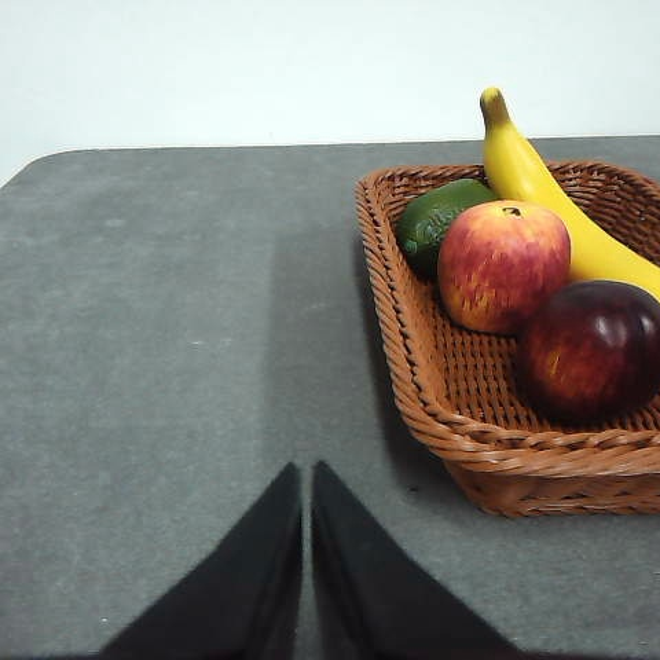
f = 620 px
Could you tell me whether the plum would fit into a gap 10 centimetres wide?
A) Yes
B) No
A)

So how far is the plum @ column 596, row 351 from the wicker basket @ column 435, row 399?
A) 8.1 centimetres
B) 5.0 centimetres
A)

Figure out whether the red-orange fruit or the plum is nearer the camera.
A) the plum
B) the red-orange fruit
A)

